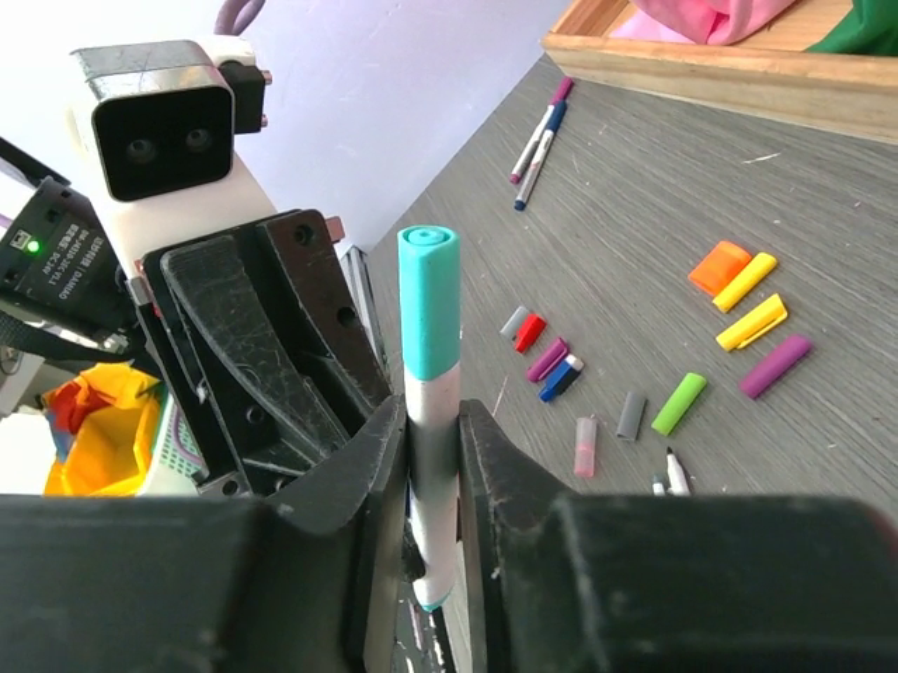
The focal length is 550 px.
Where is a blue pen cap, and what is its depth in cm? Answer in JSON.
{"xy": [428, 248], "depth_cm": 10.2}
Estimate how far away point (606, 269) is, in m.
0.441
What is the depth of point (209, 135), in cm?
18.0
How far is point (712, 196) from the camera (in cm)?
39.6
